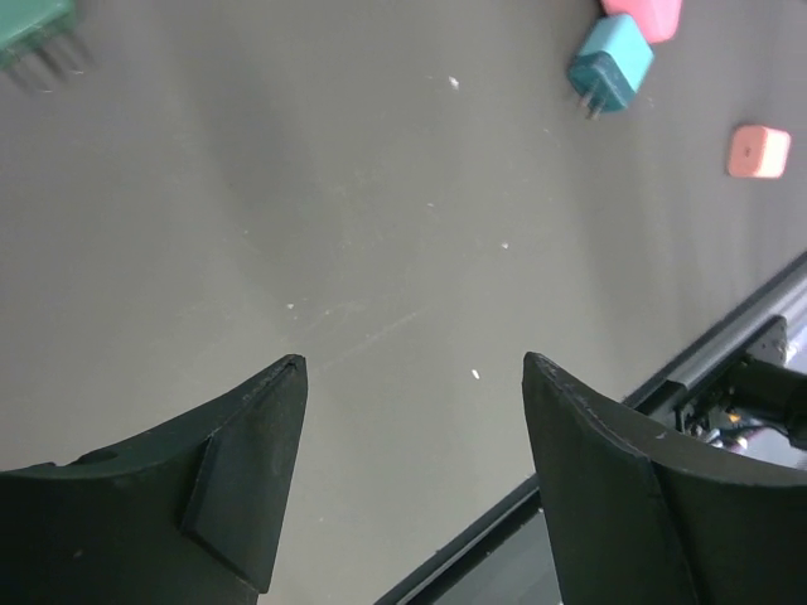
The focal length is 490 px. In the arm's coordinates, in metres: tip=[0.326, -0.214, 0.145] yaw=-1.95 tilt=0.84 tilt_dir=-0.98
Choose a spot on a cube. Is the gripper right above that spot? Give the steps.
Cube: at (758, 156)
Where the gripper would land: (284, 296)
Offset right in the image ~ 0.414 m
Offset up in the image ~ 0.084 m
Image right, in the arm's axes = (cos(yaw), sin(yaw)) = (cos(-1.95), sin(-1.95)) = (-0.370, -0.929)
Image up, in the arm's axes = (-sin(yaw), cos(yaw)) = (0.929, -0.370)
Move = offset right * image right + offset up * image up = 0.414 * (-0.370, -0.929) + 0.084 * (0.929, -0.370) = (-0.075, -0.416) m
Target = tip + move = (0.326, -0.214) + (-0.075, -0.416) = (0.251, -0.630) m
Distance to move = sqrt((-0.075)**2 + (-0.416)**2) = 0.423 m
Lined up (within 0.02 m)? 0.423 >= 0.02, so no
